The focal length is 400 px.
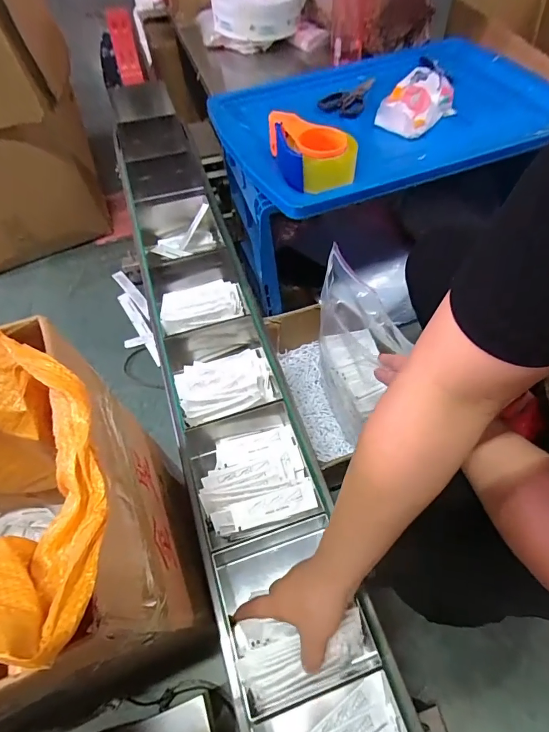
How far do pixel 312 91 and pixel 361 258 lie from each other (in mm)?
373

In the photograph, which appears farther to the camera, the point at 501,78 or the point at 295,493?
the point at 501,78

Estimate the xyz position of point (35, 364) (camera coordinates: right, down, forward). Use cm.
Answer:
(-15.6, 0.2, 27.9)

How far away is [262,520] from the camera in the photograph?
426 millimetres

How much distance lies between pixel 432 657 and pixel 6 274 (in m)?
1.504

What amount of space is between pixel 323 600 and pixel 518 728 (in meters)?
0.579

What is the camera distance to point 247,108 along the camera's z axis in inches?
36.26

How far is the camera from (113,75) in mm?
1731

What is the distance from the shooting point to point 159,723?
20.19 inches

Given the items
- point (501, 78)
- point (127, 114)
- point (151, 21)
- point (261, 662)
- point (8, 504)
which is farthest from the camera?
point (151, 21)

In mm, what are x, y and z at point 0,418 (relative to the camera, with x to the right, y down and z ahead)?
(-223, 48, 345)

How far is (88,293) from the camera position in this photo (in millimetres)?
1233

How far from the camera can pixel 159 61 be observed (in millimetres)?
1594

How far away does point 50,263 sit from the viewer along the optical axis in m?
1.339

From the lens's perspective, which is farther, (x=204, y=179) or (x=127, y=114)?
(x=127, y=114)

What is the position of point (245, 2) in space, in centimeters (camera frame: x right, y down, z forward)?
(-6.0, -87.9, 108.2)

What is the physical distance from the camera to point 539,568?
0.921 ft

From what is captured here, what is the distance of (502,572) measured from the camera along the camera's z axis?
33.8cm

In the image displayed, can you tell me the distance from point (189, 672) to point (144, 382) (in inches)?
24.57

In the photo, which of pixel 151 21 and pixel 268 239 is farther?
pixel 151 21

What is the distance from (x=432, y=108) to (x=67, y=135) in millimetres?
927

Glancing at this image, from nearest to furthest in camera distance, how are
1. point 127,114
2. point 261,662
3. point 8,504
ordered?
point 261,662, point 8,504, point 127,114

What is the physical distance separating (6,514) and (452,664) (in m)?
0.728
